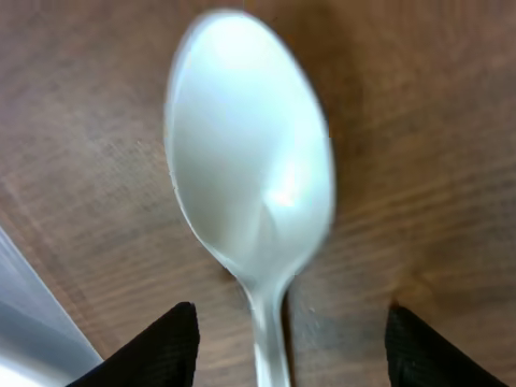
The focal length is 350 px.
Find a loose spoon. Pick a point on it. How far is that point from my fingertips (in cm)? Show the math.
Where the fingertips would meet: at (290, 320), depth ≈ 9.5 cm
Loose spoon: at (253, 161), depth ≈ 8.1 cm
Ahead = object depth - fingertip depth = 8.1 - 9.5 = -1.4 cm
Right of the fingertips ≈ -0.9 cm
Down from the fingertips ≈ -4.2 cm
Straight-line distance = √(ahead² + right² + down²) = √((-1.4)² + (-0.9)² + (-4.2)²) = 4.5 cm
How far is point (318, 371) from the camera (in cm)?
10.9
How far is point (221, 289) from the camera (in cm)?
10.6
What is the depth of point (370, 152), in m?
0.084
